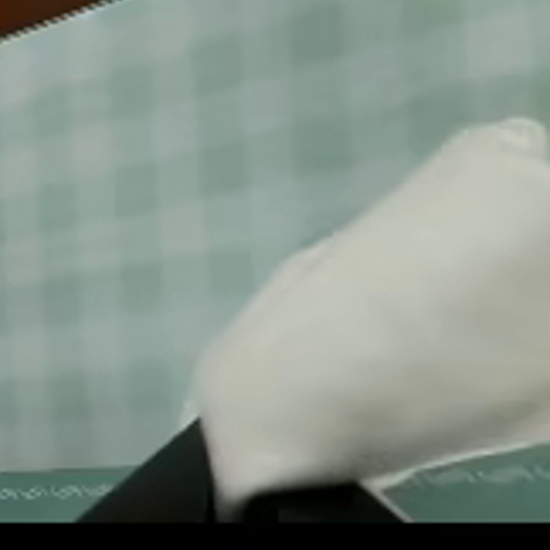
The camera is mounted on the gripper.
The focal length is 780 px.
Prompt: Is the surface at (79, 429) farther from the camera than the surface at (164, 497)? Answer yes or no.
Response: yes

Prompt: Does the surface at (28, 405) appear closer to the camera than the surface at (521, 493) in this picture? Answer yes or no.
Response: no

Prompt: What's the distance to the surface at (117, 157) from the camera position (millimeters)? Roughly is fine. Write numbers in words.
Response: six hundred twenty-three millimetres

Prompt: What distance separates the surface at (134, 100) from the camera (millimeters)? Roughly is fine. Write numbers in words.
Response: six hundred nineteen millimetres

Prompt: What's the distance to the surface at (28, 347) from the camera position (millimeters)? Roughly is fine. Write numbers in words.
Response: six hundred fifty-six millimetres

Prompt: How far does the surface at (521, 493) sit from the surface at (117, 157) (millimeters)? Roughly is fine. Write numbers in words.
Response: three hundred eighty-six millimetres

